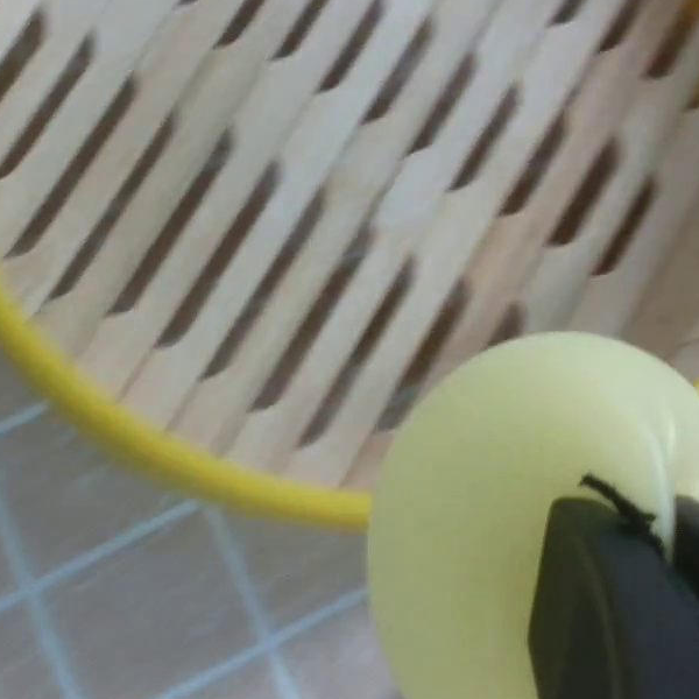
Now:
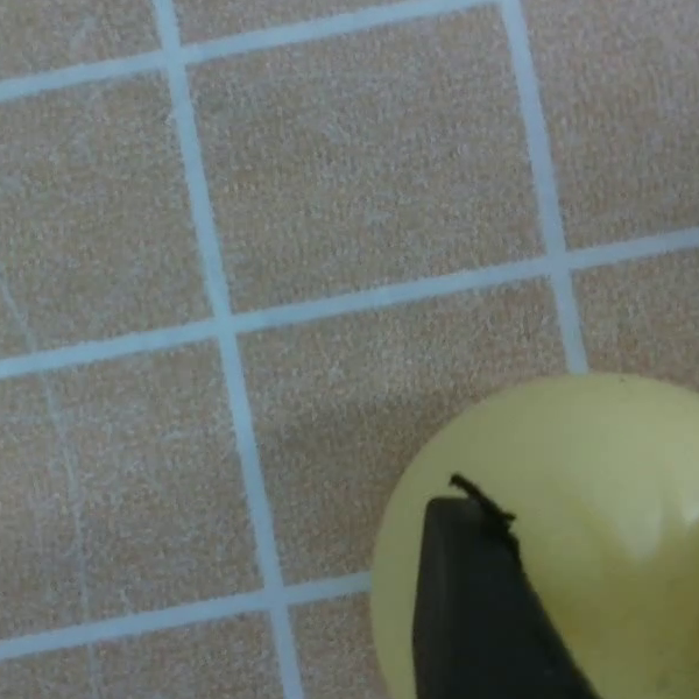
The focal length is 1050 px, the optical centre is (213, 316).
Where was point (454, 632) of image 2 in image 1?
on the gripper
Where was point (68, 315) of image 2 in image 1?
out of view
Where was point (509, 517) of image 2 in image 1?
on the gripper
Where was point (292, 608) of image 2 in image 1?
out of view
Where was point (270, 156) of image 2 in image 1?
out of view
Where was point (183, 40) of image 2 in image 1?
out of view
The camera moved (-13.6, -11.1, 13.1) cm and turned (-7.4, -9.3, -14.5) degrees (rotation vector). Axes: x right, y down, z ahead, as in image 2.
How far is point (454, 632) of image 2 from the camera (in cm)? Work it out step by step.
In image 1: it moves with the camera, so can't triangulate
Estimated depth ≈ 9.1 cm
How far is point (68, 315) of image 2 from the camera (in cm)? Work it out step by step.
In image 1: out of view, so can't triangulate
Estimated depth ≈ 15.1 cm
